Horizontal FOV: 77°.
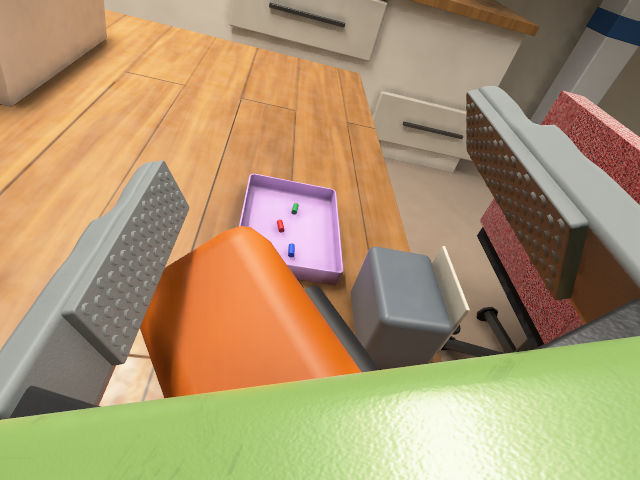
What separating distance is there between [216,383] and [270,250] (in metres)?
0.053

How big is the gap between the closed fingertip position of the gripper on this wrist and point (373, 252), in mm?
396

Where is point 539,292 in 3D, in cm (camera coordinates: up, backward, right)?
(-13.4, -103.0, 55.9)

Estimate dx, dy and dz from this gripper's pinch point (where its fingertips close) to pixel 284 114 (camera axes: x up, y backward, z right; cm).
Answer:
(28.6, -87.3, -8.7)

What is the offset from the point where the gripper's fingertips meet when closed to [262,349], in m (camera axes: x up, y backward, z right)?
(-0.064, 0.016, -0.016)

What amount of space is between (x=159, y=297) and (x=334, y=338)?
65mm

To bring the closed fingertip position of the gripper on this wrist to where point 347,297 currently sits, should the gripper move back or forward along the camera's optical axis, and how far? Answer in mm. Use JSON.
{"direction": "forward", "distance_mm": 451}

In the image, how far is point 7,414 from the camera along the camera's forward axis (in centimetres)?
7.5

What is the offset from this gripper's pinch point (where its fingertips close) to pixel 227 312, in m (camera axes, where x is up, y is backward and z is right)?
(-0.055, 0.006, -0.029)

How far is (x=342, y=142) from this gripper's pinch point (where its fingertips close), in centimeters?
86.1

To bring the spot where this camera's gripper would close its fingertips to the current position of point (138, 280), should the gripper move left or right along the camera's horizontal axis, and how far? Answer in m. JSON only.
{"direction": "left", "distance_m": 0.050}

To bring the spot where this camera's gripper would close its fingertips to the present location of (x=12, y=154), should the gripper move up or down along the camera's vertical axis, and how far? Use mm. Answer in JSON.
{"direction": "up", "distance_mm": 108}

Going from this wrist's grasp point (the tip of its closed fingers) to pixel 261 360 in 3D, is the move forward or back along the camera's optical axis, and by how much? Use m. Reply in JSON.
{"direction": "back", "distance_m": 0.018}

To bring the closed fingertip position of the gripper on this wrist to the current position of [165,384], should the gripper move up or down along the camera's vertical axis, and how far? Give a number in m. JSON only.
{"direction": "down", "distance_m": 0.077}

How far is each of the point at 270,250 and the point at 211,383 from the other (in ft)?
0.173

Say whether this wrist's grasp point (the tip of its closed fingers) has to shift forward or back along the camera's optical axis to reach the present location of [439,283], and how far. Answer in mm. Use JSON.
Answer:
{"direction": "forward", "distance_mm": 379}

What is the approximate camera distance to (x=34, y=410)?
7.5 cm

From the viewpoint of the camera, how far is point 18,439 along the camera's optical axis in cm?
5.3

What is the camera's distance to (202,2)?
2.076 metres

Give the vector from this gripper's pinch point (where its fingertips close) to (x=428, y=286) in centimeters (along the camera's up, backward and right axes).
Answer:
(-8.8, -35.9, 13.7)
